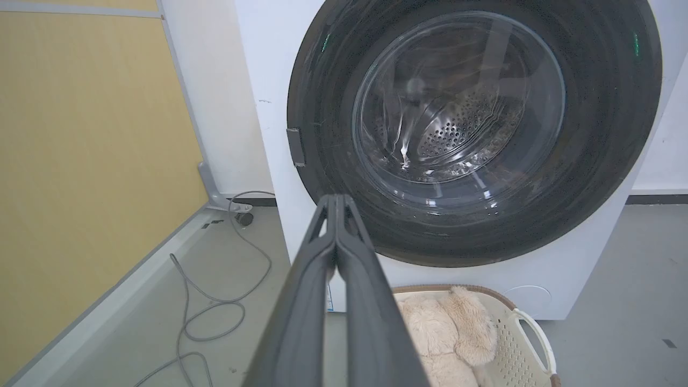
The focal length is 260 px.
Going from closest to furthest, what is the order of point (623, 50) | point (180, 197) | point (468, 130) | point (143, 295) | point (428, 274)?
1. point (623, 50)
2. point (468, 130)
3. point (428, 274)
4. point (143, 295)
5. point (180, 197)

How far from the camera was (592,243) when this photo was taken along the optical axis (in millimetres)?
460

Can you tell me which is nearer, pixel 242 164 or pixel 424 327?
pixel 424 327

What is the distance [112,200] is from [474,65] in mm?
936

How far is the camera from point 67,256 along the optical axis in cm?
61.4

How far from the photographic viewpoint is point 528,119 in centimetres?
41.7

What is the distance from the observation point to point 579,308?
0.613m

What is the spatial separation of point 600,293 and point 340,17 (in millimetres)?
882

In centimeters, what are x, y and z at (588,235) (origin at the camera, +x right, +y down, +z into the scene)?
(44.0, 8.7, 45.4)

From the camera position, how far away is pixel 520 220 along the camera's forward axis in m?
0.422

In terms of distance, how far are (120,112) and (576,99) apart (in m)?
1.030

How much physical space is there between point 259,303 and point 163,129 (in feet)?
2.169

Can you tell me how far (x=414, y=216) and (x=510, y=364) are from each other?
0.315 meters

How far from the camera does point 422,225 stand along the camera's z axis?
46.0 centimetres

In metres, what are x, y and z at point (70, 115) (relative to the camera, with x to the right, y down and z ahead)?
(-0.660, -0.172, 0.605)

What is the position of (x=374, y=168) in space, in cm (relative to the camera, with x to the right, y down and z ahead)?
(5.8, -3.2, 47.3)

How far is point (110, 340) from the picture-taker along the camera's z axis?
66.1 cm

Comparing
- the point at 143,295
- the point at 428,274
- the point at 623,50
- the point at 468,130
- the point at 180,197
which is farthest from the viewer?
the point at 180,197

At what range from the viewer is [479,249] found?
45.1 centimetres

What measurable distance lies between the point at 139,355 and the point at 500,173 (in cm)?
90.8

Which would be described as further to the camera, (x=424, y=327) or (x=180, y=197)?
(x=180, y=197)

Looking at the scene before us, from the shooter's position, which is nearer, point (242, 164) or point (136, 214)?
point (136, 214)

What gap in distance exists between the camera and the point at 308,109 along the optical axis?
0.385 meters
